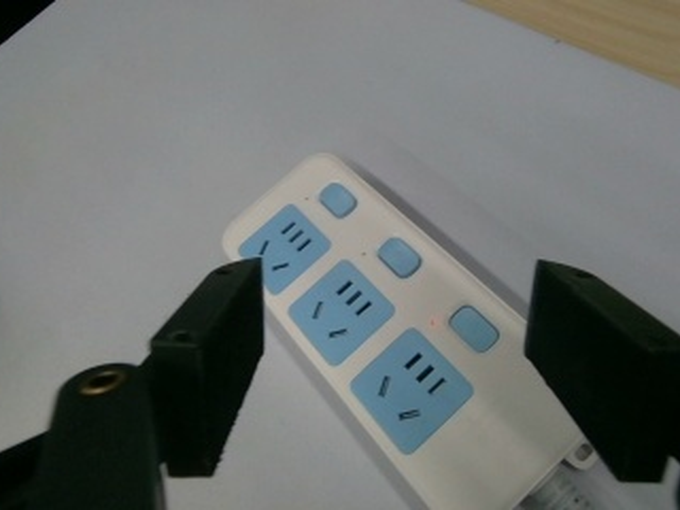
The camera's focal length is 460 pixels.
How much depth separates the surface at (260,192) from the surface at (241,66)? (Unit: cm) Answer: 5.2 cm
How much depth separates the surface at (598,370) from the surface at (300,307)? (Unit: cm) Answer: 11.9 cm
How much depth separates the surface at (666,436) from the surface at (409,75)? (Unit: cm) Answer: 20.5 cm
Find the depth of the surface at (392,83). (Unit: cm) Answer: 27.3 cm
